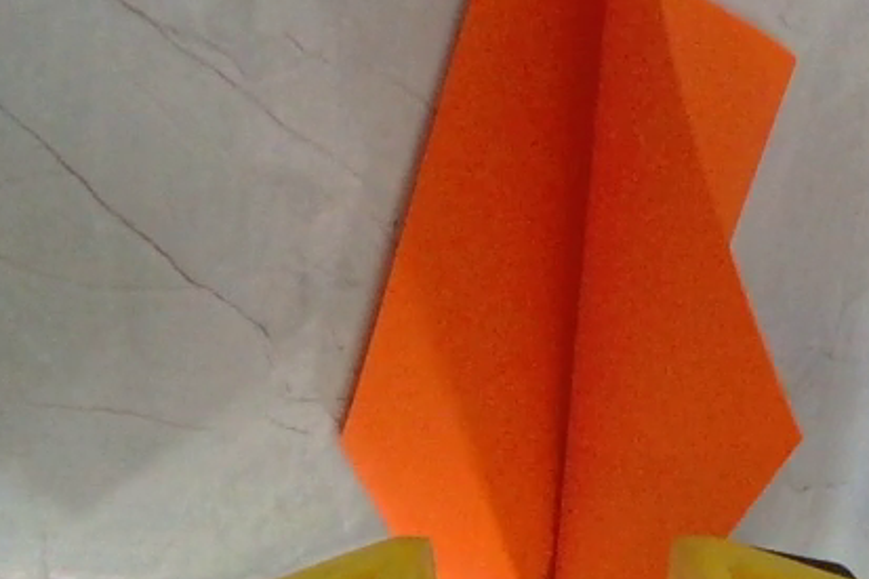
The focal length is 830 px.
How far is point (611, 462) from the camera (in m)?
0.161
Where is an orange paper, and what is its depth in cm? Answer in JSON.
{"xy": [571, 407], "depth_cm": 17.0}
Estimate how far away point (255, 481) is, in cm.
12.8
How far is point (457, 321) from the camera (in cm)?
14.6
